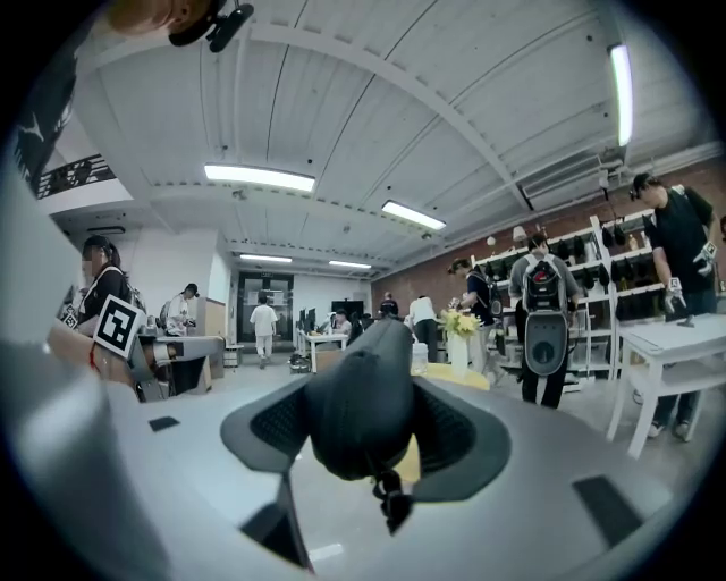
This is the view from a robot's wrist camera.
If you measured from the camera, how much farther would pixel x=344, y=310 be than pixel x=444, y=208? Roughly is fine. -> 0.8 m
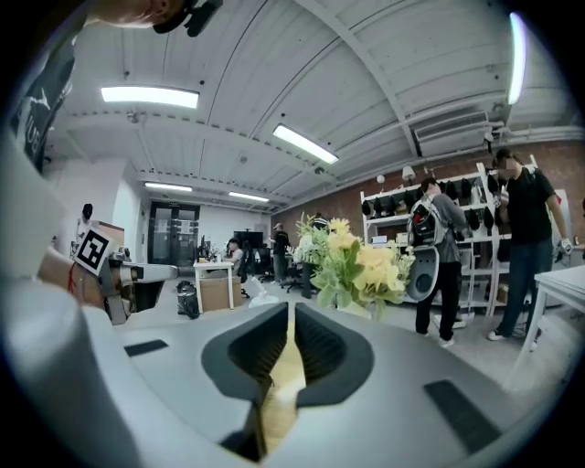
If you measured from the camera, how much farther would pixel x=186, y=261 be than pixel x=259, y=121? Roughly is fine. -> 2.7 m
